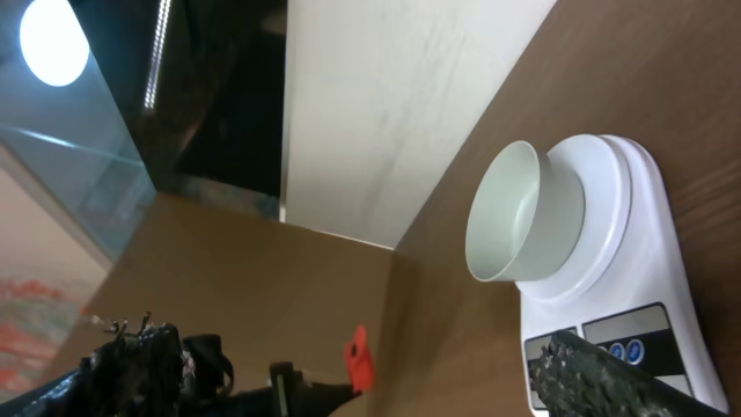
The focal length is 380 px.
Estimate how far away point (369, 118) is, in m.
0.769
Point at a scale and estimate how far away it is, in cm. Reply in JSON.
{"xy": [614, 297], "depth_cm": 24.8}
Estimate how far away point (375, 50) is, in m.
0.640
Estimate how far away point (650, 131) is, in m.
0.287
